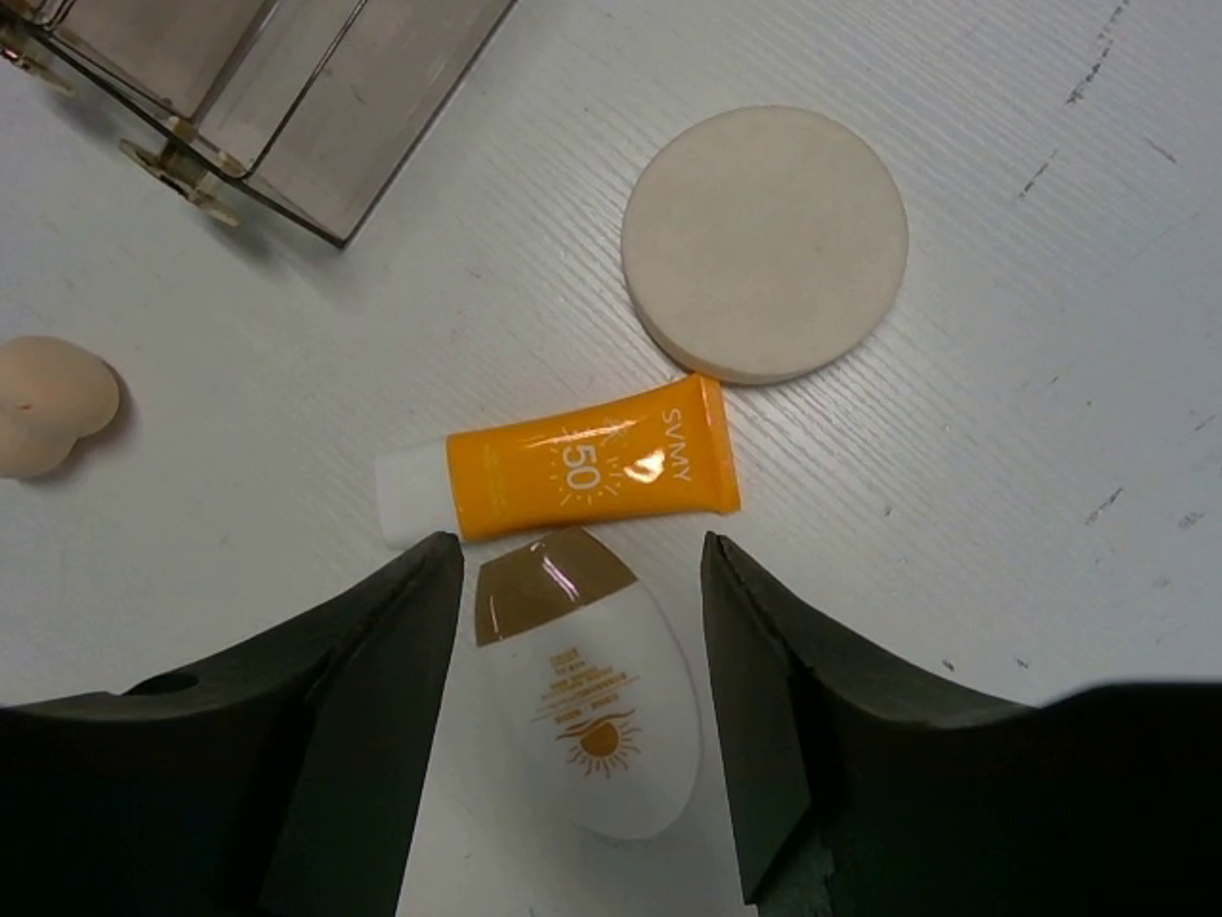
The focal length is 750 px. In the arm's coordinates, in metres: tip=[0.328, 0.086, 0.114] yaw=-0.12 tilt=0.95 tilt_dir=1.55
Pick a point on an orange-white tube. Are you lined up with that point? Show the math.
Orange-white tube: pixel (573, 469)
Spot straight below the gripper: (632, 536)
Offset right in the image ≈ -0.017 m
Offset up in the image ≈ 0.021 m
Image right, in the arm's axes = (cos(yaw), sin(yaw)) = (cos(-0.12), sin(-0.12)) = (0.993, -0.120)
Image up, in the arm's axes = (-sin(yaw), cos(yaw)) = (0.120, 0.993)
Move = offset right × image right + offset up × image up = -0.017 × (0.993, -0.120) + 0.021 × (0.120, 0.993) = (-0.014, 0.023) m
New position = tip + move = (0.328, 0.086) + (-0.014, 0.023) = (0.314, 0.109) m
Length of the move = √((-0.014)² + 0.023²) = 0.027 m
Lined up (within 0.02 m)? 0.027 ≥ 0.02, so no
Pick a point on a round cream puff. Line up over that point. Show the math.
Round cream puff: pixel (764, 239)
Spot straight below the gripper: (632, 536)
Offset right in the image ≈ 0.042 m
Offset up in the image ≈ 0.093 m
Image right, in the arm's axes = (cos(yaw), sin(yaw)) = (cos(-0.12), sin(-0.12)) = (0.993, -0.120)
Image up, in the arm's axes = (-sin(yaw), cos(yaw)) = (0.120, 0.993)
Move = offset right × image right + offset up × image up = 0.042 × (0.993, -0.120) + 0.093 × (0.120, 0.993) = (0.053, 0.087) m
New position = tip + move = (0.328, 0.086) + (0.053, 0.087) = (0.381, 0.173) m
Length of the move = √(0.053² + 0.087²) = 0.102 m
Lined up before the move (within 0.02 m)? 0.102 ≥ 0.02, so no
